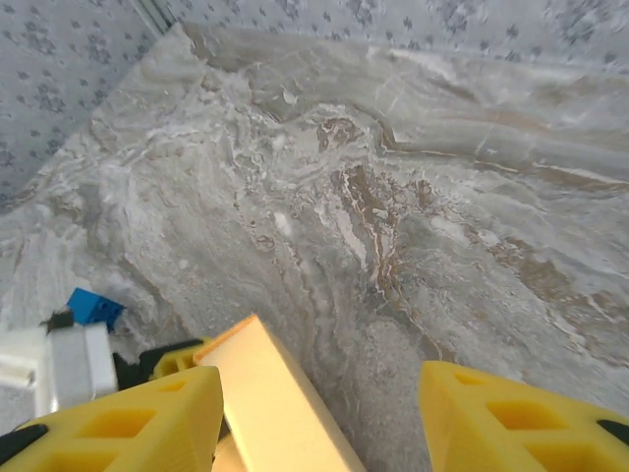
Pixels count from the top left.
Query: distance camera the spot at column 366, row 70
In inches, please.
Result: Estimated at 17.7 inches.
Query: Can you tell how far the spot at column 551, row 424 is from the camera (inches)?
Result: 2.6 inches or so.
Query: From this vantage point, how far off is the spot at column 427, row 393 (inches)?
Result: Roughly 3.5 inches.
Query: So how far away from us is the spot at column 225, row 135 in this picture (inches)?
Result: I'd say 18.8 inches.
